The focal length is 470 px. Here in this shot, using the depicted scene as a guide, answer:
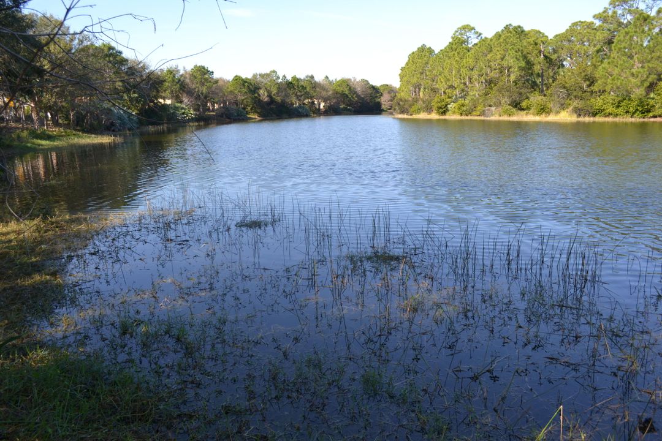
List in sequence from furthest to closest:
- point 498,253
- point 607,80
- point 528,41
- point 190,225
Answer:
1. point 528,41
2. point 607,80
3. point 190,225
4. point 498,253

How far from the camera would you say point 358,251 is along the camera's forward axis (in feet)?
31.2

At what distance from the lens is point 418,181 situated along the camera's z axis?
715 inches

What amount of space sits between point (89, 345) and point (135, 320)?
731 millimetres

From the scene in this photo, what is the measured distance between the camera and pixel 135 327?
6.12 meters

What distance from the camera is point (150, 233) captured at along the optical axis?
1138cm

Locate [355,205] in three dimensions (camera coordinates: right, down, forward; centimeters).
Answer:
(75, -45, 1421)

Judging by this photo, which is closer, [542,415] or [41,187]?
[542,415]

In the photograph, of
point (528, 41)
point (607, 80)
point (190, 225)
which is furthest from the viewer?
point (528, 41)

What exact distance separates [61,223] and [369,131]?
132 ft

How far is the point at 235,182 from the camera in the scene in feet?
62.5

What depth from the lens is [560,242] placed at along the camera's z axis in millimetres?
9969

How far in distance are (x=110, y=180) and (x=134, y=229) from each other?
31.4ft

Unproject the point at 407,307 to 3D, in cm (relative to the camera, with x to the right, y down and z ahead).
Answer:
(111, 125, 677)

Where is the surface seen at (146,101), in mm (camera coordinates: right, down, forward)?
(-1206, -780, 3078)

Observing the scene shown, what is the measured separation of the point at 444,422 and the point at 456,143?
29765 millimetres

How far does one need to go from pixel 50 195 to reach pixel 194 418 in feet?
50.7

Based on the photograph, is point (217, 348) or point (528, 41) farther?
point (528, 41)

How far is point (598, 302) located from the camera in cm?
690

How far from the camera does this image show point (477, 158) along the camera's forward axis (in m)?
24.2

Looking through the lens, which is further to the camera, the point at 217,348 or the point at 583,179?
the point at 583,179

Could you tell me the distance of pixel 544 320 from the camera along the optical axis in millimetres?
6324

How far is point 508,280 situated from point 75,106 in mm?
6704
